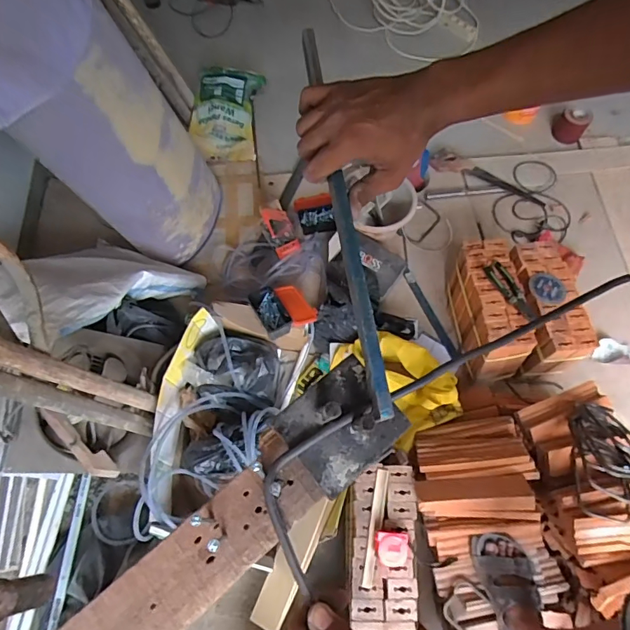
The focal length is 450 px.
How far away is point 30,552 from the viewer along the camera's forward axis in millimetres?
1129

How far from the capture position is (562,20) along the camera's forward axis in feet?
1.092

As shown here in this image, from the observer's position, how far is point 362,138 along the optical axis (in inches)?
15.07

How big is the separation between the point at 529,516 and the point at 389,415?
0.795m

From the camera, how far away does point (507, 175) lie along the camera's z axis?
169.7 cm

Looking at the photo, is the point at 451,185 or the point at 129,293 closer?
the point at 129,293

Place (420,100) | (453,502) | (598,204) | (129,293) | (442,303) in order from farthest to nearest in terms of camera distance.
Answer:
1. (598,204)
2. (442,303)
3. (129,293)
4. (453,502)
5. (420,100)

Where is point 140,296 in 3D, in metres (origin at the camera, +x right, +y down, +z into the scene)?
(-0.479, -0.051, 1.247)

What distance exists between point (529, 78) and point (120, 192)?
108.4cm

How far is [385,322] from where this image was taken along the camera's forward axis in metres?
1.316

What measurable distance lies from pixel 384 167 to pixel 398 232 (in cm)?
118.1

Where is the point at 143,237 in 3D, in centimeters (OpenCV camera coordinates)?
(-49.7, -22.6, 132.0)

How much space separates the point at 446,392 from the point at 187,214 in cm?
91.4

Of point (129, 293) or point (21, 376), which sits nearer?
point (21, 376)

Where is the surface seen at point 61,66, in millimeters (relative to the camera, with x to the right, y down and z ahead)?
(-532, -522, 954)

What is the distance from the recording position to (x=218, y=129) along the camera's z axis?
1669 mm

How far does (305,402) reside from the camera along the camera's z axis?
37.6cm

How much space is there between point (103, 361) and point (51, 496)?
37.6 centimetres

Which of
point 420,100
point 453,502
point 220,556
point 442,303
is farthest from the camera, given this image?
point 442,303

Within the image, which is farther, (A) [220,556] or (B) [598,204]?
(B) [598,204]

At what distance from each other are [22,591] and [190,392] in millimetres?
690

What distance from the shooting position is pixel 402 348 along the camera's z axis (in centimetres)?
123.8

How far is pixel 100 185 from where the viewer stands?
3.785 feet
